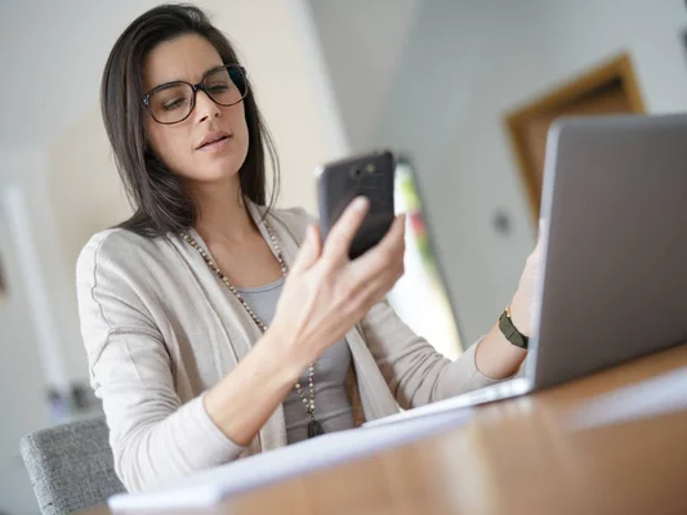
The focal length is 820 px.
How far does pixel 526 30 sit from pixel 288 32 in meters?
1.63

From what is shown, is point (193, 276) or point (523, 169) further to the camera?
point (523, 169)

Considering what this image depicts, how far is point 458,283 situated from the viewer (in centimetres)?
567

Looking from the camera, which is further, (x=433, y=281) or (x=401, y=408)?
(x=433, y=281)

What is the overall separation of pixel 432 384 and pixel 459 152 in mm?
4327

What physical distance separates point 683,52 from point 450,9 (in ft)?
5.04

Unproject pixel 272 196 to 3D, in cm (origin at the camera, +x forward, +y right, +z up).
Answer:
(153, -13, 11)

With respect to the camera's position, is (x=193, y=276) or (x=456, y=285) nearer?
(x=193, y=276)

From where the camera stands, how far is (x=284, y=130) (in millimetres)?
4267

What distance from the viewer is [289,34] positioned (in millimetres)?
4142

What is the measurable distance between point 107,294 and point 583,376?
653 mm

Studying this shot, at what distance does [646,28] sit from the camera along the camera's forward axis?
14.0 ft

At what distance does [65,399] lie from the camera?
6.25 meters

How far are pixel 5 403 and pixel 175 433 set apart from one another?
658cm

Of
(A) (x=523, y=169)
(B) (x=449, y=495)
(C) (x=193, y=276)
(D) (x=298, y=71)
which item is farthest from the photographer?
(A) (x=523, y=169)

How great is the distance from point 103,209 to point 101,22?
4.58 ft

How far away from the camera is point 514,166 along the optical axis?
527cm

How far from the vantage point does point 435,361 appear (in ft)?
4.58

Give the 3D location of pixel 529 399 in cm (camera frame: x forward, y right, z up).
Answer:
(78, 18, -14)

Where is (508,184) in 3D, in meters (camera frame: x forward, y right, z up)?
(5.31, 1.07, 0.47)

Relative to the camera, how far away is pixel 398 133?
5510 mm

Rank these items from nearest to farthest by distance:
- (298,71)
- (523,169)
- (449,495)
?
(449,495), (298,71), (523,169)

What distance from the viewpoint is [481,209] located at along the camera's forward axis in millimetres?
5450
